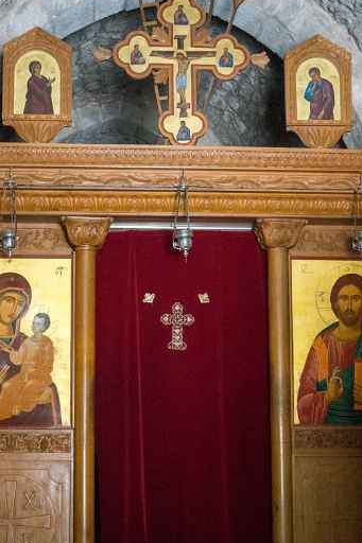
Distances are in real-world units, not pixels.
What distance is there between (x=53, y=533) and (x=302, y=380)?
5.24 feet

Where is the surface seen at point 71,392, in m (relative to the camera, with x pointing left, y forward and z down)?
(0.60, 4.73, 0.66)

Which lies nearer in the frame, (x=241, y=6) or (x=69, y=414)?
(x=69, y=414)

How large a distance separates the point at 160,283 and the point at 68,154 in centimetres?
88

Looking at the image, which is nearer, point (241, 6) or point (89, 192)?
point (89, 192)

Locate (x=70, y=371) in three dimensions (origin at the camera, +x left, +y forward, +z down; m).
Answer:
(0.61, 4.76, 0.55)

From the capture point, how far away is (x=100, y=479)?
4.76 meters

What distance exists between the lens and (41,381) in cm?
474

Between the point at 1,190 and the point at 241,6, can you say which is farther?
the point at 241,6

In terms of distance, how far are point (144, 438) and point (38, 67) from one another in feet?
7.10

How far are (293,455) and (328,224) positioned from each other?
1319 millimetres

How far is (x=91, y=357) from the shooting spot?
186 inches

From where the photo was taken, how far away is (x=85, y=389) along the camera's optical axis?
15.3 feet

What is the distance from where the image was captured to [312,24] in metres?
5.52

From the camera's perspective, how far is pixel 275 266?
4.87 meters

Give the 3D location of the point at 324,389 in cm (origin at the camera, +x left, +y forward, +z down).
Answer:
(-80, 487, 66)

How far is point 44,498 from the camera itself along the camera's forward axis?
4638mm

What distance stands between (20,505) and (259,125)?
3.37 m

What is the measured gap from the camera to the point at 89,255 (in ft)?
15.7

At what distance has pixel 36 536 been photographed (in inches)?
181

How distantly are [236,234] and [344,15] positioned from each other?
1566 mm
